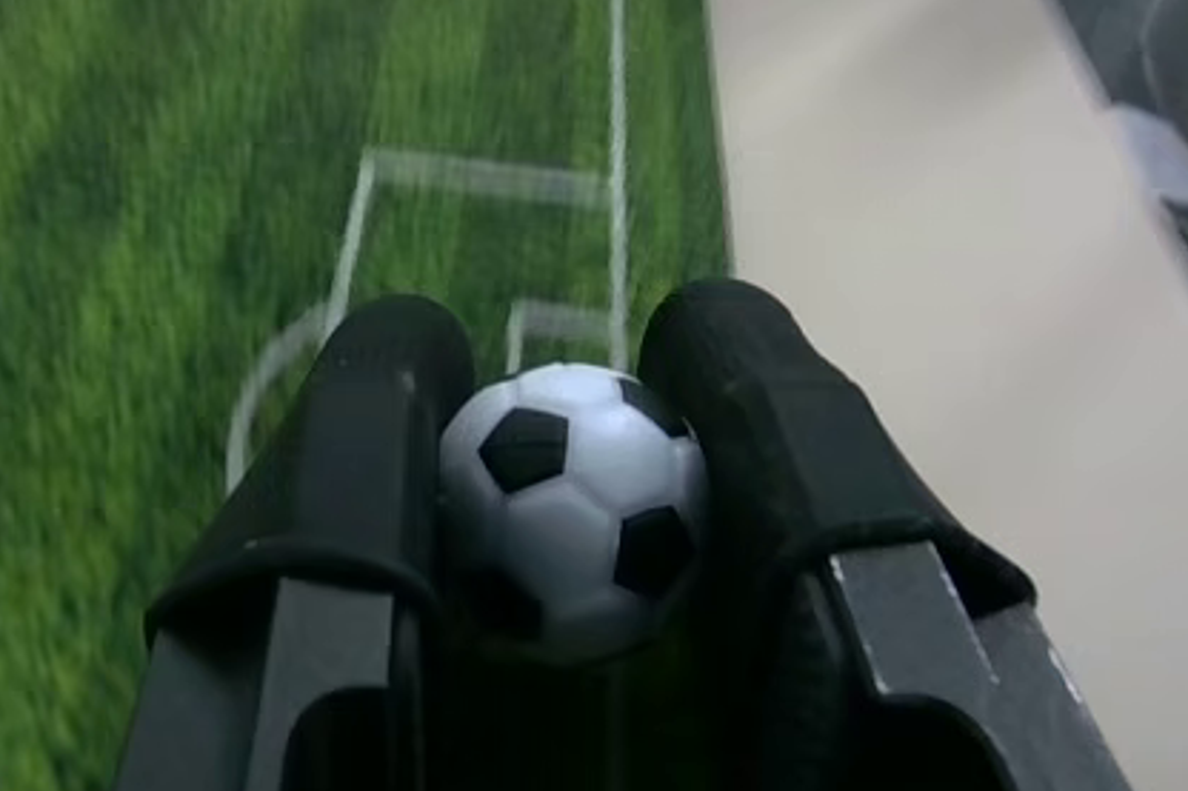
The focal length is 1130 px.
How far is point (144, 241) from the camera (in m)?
0.124
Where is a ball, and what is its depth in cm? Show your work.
Position in the image: (569, 466)
Edge pixels: (574, 366), (574, 663)
Size in the image = 663 − 366 = 297 px
Physical size ≈ 2.2 cm
Distance = focal length × physical size / size in the image = 1130 × 2.2 / 297 = 8.4 cm
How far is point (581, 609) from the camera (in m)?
0.077
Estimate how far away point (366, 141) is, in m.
0.136
